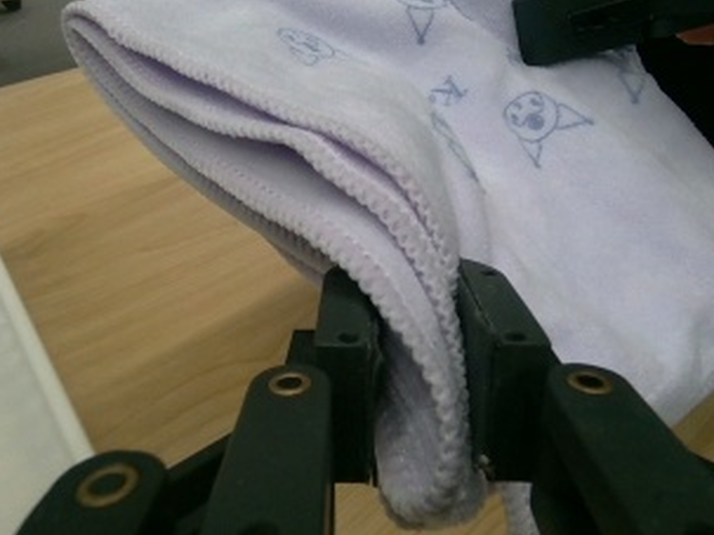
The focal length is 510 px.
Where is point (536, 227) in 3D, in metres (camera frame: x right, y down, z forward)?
(0.048, -0.011, 0.136)

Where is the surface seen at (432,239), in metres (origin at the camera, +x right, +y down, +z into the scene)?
(0.014, -0.005, 0.095)

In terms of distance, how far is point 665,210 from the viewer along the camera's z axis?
0.509 feet

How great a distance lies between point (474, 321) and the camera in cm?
8.4

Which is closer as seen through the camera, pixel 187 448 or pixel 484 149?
pixel 484 149

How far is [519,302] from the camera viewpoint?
0.279ft

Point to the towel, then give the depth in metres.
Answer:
(566, 203), 0.148 metres

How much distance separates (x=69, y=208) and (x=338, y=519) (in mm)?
255

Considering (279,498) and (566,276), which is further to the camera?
(566,276)

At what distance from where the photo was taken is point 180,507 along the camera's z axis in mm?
63

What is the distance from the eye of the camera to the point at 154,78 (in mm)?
109

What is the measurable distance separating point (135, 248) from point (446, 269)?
0.858 feet

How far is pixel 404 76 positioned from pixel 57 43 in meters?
1.85

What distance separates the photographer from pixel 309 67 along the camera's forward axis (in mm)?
133

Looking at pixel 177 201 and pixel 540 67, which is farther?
pixel 177 201

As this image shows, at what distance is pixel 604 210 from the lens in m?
0.15

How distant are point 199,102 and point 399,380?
0.222 feet

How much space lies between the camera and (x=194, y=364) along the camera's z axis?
258 millimetres
